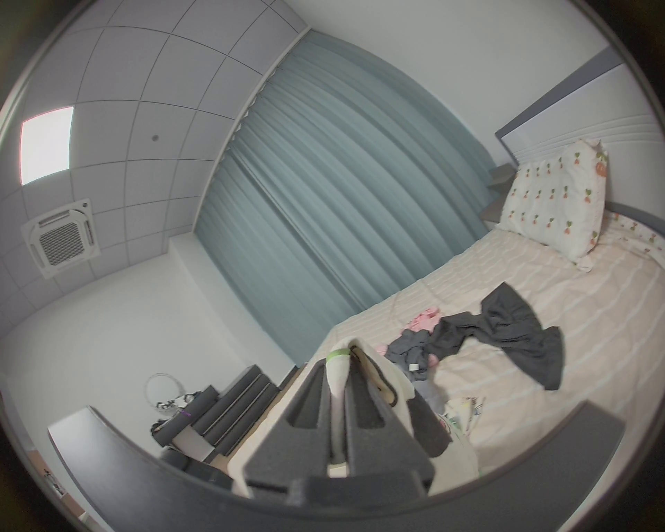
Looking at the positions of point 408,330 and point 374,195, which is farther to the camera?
point 374,195

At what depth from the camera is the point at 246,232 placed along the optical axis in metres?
2.097

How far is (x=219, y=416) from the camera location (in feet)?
4.928

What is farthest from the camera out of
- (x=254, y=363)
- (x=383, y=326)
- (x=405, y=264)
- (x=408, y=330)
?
(x=254, y=363)

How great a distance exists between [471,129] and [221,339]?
12.400 feet

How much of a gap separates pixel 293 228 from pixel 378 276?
0.965 m

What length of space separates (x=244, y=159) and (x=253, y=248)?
1088 millimetres

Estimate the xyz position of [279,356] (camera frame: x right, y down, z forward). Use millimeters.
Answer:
(-804, 1394, 2535)

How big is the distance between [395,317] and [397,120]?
4.801ft

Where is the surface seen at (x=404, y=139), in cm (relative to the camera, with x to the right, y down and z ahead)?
(56.7, -99.1, 116.1)

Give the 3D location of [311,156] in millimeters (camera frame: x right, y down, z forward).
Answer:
(-188, -1004, 1487)

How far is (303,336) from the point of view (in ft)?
7.617

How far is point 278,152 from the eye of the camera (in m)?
1.592

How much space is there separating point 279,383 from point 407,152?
3.118 meters

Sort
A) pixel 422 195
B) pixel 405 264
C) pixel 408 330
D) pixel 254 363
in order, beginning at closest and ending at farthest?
pixel 408 330 < pixel 422 195 < pixel 405 264 < pixel 254 363

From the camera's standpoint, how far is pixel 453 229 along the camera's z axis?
1243 mm

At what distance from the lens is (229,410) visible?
1631 millimetres

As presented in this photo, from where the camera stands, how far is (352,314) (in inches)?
73.34

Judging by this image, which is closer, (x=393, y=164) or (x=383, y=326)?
(x=383, y=326)

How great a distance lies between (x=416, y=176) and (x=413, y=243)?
54.1cm

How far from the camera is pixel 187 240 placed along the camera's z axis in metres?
2.470

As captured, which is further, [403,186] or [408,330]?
[403,186]

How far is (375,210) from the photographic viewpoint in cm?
144.1
